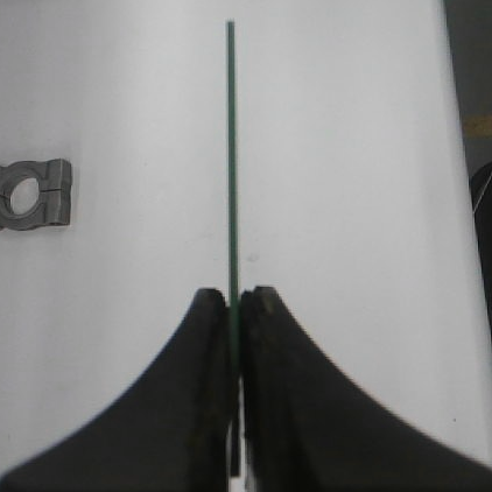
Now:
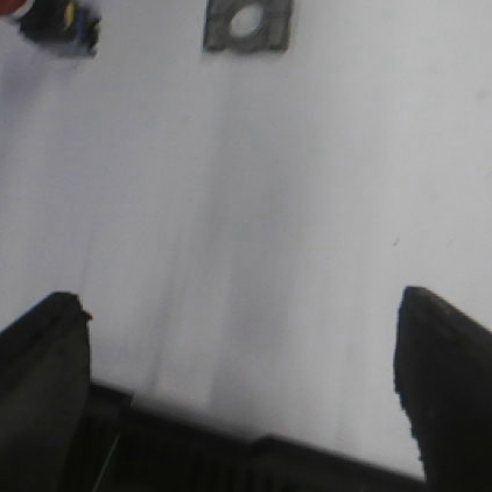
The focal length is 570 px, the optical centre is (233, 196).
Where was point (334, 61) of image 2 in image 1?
[117, 232]
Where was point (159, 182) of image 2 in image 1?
out of view
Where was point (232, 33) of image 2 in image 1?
[10, 211]
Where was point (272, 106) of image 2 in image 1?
[59, 285]
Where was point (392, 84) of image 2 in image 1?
[174, 253]
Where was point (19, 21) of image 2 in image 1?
out of view
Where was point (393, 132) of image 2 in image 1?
[181, 302]
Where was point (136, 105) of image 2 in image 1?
out of view
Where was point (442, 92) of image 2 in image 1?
[221, 258]
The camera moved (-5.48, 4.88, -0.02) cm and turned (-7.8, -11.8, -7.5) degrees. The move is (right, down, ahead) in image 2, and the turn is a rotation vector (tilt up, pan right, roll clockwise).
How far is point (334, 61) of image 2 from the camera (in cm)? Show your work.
In image 1: (117, 232)
Lens distortion: small
Without the rotation = (117, 232) rotated by (7.8, 11.8, 7.5) degrees = (237, 147)
Shift in x = 237 - 334 = -97 px
Pixels from centre = 237 - 233 = 4 px
Depth = (focal length * move right - pixels from centre * move ahead) / shift = (570 * (-5.48) - 4 * (-0.02)) / (-97) = (-3123.6 - (-0.08)) / (-97) = -3123.52 / (-97) = 32.2 cm
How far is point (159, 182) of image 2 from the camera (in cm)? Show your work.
In image 1: out of view, so can't triangulate
Estimated depth ~ 35.6 cm
